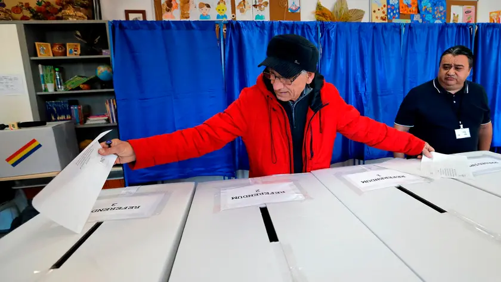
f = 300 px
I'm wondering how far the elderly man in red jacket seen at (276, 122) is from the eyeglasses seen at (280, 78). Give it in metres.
Looks like 0.21 metres.
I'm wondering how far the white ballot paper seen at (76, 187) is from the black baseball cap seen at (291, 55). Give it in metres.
Looks like 0.88 metres.
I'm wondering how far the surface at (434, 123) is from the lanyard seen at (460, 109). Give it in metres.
Looks like 0.18 metres.
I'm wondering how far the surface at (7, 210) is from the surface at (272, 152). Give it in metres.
Looks like 2.29 metres.
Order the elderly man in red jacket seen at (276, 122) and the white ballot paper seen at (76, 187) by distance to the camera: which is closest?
Closer: the white ballot paper
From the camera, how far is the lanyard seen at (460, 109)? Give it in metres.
Roughly 1.82 metres.
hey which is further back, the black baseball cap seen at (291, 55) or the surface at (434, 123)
The surface at (434, 123), by depth.
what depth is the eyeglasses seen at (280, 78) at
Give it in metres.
Approximately 1.22 metres.
